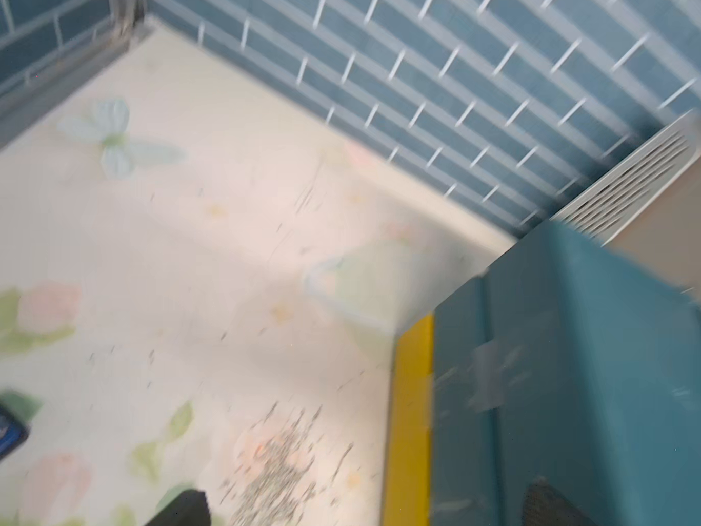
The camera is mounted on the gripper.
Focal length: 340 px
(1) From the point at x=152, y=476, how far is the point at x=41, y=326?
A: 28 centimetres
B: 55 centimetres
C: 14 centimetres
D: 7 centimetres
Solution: C
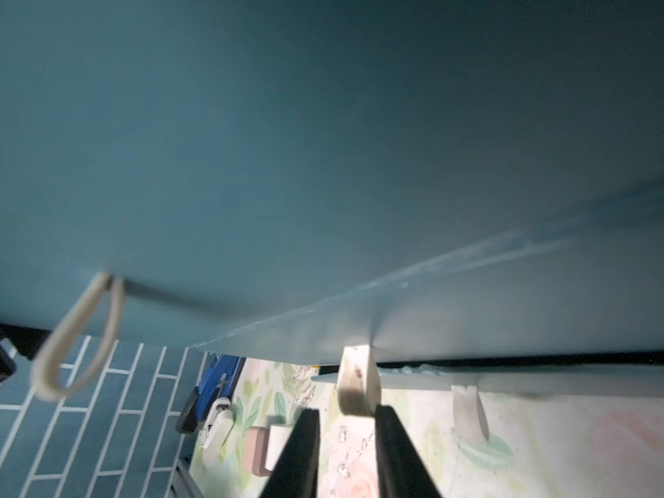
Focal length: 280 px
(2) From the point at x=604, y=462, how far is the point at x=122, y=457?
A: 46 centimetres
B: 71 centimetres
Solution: B
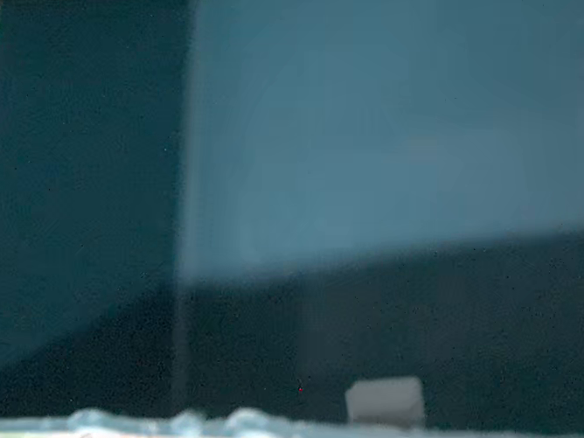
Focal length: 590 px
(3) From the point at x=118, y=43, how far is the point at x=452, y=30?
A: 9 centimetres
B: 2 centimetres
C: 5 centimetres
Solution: A
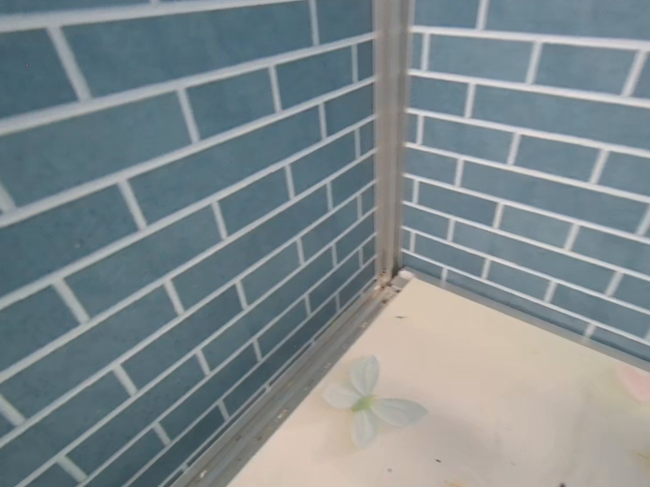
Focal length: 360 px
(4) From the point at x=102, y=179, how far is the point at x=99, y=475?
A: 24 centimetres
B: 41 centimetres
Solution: A
